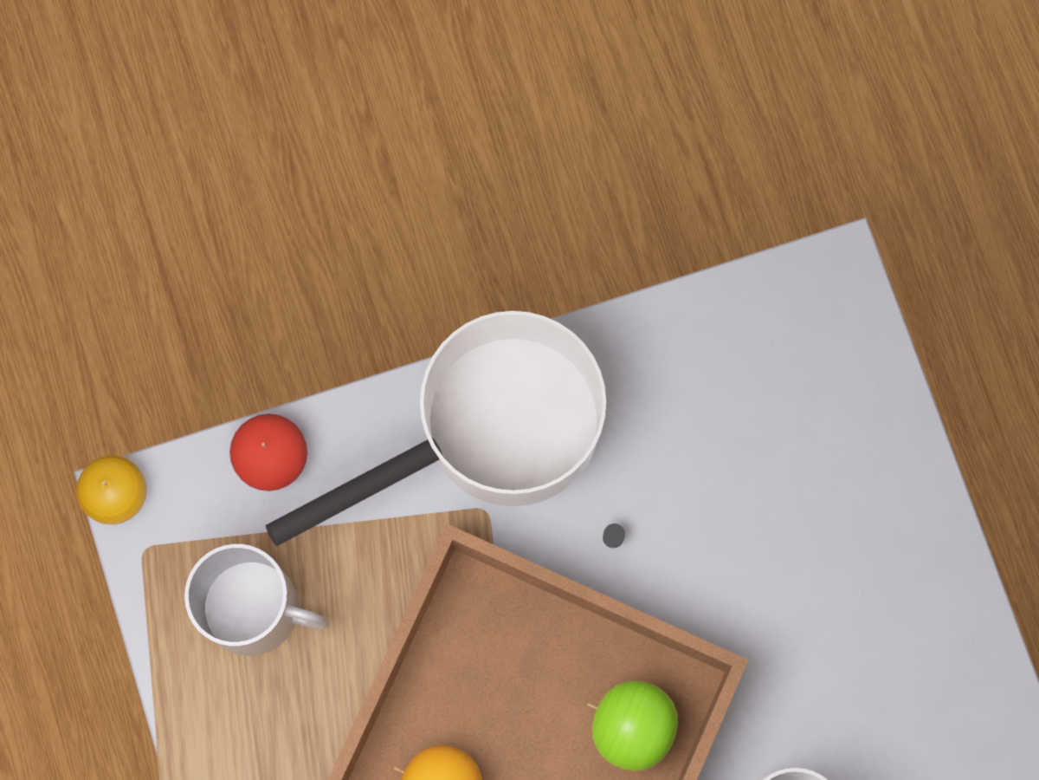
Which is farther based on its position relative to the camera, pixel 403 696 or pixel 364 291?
pixel 364 291

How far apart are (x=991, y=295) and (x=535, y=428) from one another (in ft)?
3.394

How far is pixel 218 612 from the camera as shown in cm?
207.3

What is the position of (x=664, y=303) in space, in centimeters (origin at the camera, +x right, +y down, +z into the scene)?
(14.0, -8.3, 213.7)

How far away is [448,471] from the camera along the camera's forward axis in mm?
2052

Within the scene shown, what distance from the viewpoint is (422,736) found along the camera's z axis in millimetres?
2051

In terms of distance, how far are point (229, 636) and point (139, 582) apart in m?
0.100

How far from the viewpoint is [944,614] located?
2.078 metres

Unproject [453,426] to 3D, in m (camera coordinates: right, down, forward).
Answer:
(-0.063, 0.035, 2.109)

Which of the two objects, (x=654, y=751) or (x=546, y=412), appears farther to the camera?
(x=546, y=412)

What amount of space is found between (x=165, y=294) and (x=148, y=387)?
0.419 feet

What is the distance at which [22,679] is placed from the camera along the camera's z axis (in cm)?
282.6

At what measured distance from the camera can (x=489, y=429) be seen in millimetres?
2108

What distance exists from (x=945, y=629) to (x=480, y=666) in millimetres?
437

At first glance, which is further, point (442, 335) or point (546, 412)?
point (442, 335)

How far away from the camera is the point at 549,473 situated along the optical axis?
82.67 inches

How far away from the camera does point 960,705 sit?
6.760 feet
